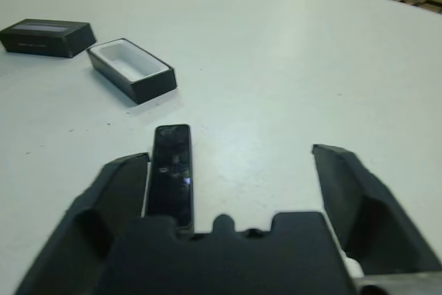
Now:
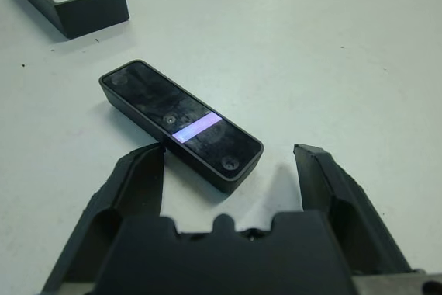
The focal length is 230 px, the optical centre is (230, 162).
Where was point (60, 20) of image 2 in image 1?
[134, 93]
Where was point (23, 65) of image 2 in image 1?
[108, 124]
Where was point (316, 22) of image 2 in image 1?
[318, 79]
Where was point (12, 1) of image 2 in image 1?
[91, 77]
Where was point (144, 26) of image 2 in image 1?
[188, 92]
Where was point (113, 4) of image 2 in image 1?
[167, 79]
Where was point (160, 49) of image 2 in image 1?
[200, 108]
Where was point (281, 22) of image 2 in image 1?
[289, 81]
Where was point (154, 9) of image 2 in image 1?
[195, 79]
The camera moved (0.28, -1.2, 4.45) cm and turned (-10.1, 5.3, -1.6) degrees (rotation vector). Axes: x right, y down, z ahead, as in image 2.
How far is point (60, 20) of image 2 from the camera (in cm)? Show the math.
In image 1: (134, 93)
Lens distortion: small
With the camera's turn undone = (134, 93) rotated by (10.1, -5.3, 1.6) degrees = (102, 38)
Disparity in x = 102 - 60 = 42 px
Pixels from centre = 102 - 230 = -128 px
Depth = (focal length * move right - pixels from centre * move ahead) / disparity = (230 * 0.28 - (-128) * 4.45) / 42 = (64.4 - (-569.6)) / 42 = 634 / 42 = 15.1 cm
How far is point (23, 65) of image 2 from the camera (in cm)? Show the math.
In image 1: (108, 124)
Lens distortion: small
With the camera's turn undone = (108, 124) rotated by (10.1, -5.3, 1.6) degrees = (74, 73)
Disparity in x = 74 - 23 = 51 px
Pixels from centre = 74 - 230 = -156 px
Depth = (focal length * move right - pixels from centre * move ahead) / disparity = (230 * 0.28 - (-156) * 4.45) / 51 = (64.4 - (-694.2)) / 51 = 758.6 / 51 = 14.9 cm
